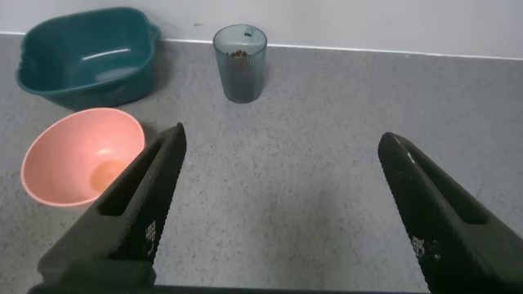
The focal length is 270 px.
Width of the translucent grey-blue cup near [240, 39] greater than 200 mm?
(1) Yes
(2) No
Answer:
(2) No
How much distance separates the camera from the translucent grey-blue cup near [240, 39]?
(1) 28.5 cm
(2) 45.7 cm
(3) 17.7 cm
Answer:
(2) 45.7 cm
